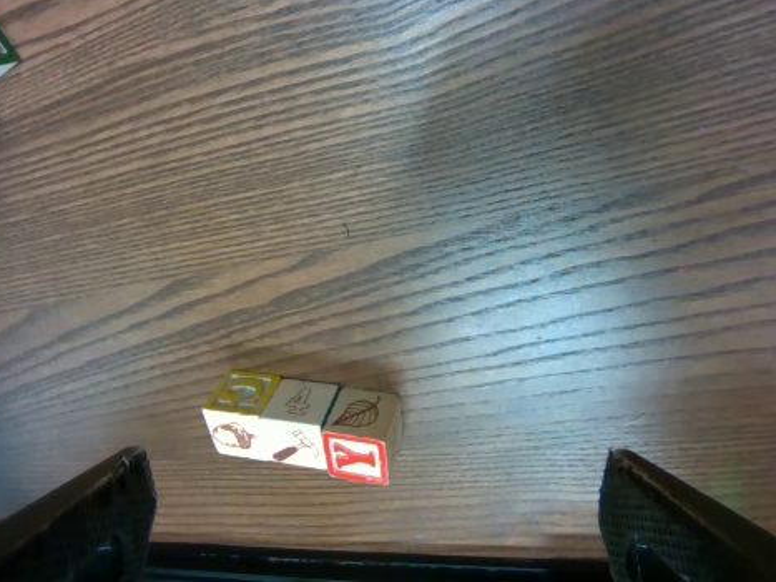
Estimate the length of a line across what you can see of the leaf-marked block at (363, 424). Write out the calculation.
Actual size ≈ 4.2 cm
Edge pixels: (354, 481), (369, 391)
Apparent size = sqrt((369 - 354)^2 + (481 - 391)^2) = 91 px
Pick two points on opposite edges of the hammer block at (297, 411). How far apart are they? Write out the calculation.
Actual size ≈ 3.9 cm
Edge pixels: (289, 462), (303, 380)
Apparent size = sqrt((303 - 289)^2 + (462 - 380)^2) = 83 px
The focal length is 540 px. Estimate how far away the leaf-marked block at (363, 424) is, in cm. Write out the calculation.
Depth = focal length * actual size / apparent size = 540 * 4.2 / 91 = 24.9 cm
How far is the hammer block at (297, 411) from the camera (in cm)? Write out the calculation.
Depth = focal length * actual size / apparent size = 540 * 3.9 / 83 = 25.4 cm
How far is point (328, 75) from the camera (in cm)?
18.9
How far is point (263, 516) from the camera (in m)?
0.345
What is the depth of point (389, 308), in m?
0.234
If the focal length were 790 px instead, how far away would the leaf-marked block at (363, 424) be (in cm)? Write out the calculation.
Depth = focal length * actual size / apparent size = 790 * 4.2 / 91 = 36.5 cm
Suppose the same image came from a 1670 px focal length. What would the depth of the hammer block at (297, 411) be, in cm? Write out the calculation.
Depth = focal length * actual size / apparent size = 1670 * 3.9 / 83 = 78.5 cm
